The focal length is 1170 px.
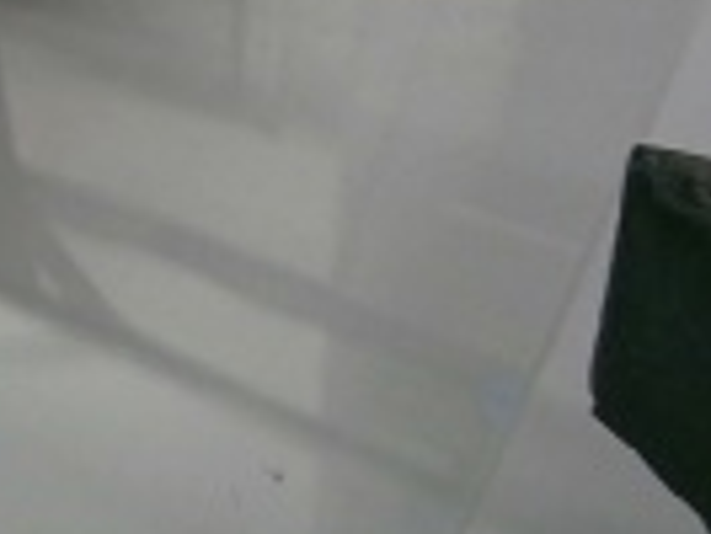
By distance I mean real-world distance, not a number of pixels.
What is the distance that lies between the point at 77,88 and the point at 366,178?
4.8 cm

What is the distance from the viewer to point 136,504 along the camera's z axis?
0.493ft

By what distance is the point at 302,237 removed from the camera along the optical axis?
15.7 cm

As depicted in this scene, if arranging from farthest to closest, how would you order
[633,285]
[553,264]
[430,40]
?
[430,40] > [553,264] > [633,285]

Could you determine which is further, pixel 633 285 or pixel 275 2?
pixel 275 2

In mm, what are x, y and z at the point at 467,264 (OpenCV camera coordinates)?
(12, -1, 147)

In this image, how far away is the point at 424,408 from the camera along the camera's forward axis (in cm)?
15.0

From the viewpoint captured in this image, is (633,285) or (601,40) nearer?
(633,285)

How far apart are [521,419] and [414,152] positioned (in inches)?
1.40

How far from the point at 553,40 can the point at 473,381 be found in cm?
4.7

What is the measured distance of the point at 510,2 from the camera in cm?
16.7

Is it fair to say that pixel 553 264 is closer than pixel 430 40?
Yes

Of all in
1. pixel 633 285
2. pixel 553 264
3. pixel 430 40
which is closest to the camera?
pixel 633 285

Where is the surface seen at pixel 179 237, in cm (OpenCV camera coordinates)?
(-2.4, -0.4, 16.2)

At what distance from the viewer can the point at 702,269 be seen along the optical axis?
0.305ft

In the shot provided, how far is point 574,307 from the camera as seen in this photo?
14.4 centimetres

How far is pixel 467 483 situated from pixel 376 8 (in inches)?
2.63

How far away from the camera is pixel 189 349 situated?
157mm

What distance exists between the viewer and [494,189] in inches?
5.93

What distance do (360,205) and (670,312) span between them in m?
0.065

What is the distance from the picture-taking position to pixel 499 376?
15.0 centimetres

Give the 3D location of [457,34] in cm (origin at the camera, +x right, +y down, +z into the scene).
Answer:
(1.4, -3.2, 16.7)

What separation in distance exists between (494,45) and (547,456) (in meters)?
0.054
